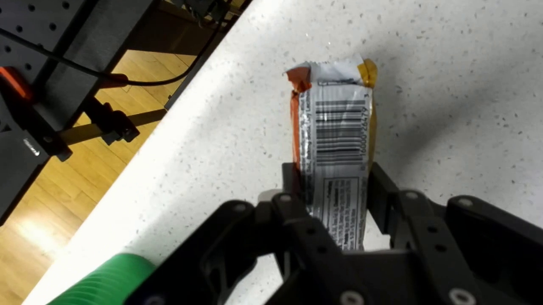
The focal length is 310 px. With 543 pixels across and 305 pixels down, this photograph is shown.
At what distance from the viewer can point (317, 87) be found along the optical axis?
148 millimetres

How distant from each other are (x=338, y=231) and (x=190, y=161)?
0.129 meters

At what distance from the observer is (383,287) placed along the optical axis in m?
0.084

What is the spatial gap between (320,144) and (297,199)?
3.7 cm

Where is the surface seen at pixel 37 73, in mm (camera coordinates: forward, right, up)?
(313, -238, 80)

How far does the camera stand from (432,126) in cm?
20.9

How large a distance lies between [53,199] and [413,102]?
1.545 meters

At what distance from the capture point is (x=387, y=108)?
0.686ft

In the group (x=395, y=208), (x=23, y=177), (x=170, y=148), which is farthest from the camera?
(x=23, y=177)

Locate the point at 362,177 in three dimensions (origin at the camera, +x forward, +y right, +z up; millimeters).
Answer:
(155, 44, -13)

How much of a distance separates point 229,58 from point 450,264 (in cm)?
18.1

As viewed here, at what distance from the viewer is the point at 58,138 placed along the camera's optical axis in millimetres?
318

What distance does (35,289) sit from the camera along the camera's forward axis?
0.957 ft

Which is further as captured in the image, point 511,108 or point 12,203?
point 12,203

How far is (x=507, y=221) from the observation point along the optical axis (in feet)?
0.356

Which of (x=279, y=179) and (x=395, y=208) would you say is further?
(x=279, y=179)

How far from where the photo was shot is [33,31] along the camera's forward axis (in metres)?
0.300

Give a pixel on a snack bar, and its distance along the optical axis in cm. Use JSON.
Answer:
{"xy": [340, 127], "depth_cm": 15.0}
